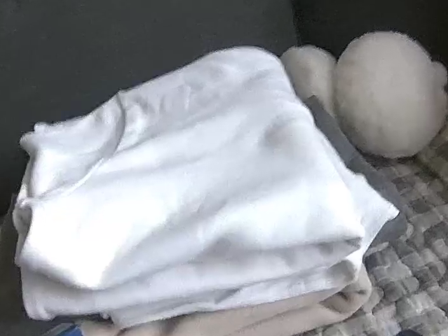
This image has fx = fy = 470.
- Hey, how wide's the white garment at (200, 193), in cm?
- 16.9 cm
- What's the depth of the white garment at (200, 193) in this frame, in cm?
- 23.5 cm
